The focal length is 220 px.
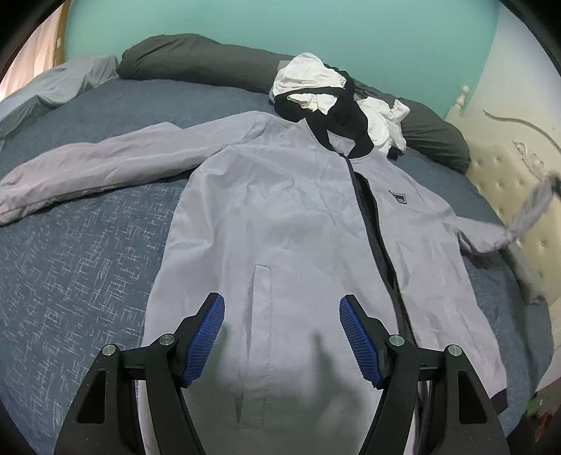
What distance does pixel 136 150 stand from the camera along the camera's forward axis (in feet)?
0.713

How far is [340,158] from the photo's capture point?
0.387m

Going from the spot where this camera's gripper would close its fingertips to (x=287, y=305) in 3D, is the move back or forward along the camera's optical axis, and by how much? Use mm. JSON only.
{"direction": "forward", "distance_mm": 49}

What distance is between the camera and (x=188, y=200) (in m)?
0.209

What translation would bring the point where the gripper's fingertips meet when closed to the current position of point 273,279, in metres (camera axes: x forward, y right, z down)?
(0.063, -0.006, 0.002)

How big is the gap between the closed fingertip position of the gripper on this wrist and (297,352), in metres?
0.060

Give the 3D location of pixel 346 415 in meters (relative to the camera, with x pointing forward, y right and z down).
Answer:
(0.122, 0.052, 0.138)

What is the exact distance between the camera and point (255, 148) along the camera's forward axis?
0.982 feet

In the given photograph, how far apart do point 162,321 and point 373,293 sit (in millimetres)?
202

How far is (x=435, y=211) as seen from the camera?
38.1 cm

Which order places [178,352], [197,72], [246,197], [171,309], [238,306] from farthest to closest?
[197,72] > [246,197] > [238,306] > [171,309] > [178,352]

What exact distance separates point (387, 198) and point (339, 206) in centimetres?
11.3

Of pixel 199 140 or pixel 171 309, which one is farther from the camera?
pixel 199 140

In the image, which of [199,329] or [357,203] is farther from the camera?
[357,203]

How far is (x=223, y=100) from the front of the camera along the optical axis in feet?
1.750

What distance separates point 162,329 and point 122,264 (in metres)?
0.085

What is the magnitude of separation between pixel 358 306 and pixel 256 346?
86mm

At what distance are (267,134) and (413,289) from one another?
1.186ft

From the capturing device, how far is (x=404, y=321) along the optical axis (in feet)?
0.638

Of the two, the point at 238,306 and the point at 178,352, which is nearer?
the point at 178,352

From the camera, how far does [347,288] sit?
208mm

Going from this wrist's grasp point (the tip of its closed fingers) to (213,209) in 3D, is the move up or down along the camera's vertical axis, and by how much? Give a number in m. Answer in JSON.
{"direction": "up", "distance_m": 0.064}

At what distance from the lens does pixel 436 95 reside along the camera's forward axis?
0.839 m

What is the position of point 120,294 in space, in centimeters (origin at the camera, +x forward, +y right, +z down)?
(14.6, -13.9, 4.9)

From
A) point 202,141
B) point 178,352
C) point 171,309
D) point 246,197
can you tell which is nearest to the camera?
point 178,352

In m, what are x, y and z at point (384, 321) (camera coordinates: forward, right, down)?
(0.190, 0.105, 0.084)

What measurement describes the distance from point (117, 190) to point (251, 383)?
24.9 cm
